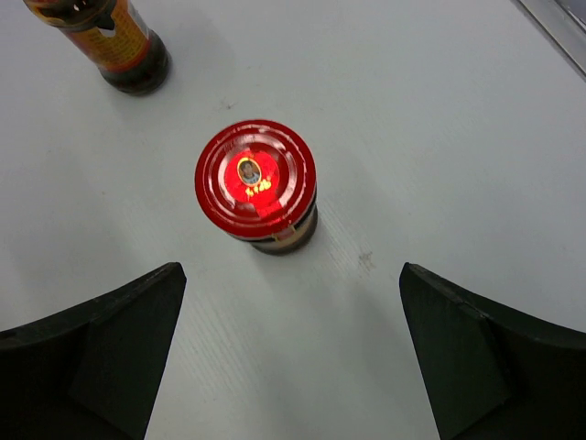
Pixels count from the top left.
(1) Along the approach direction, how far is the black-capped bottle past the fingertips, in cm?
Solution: 21.9 centimetres
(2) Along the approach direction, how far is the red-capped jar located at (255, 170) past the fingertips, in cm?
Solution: 6.3 centimetres
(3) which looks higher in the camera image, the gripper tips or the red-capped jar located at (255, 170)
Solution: the red-capped jar located at (255, 170)
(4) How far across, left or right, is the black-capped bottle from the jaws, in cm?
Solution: left: 13.7 centimetres
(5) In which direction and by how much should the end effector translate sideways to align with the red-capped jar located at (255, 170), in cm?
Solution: left: 1.9 centimetres
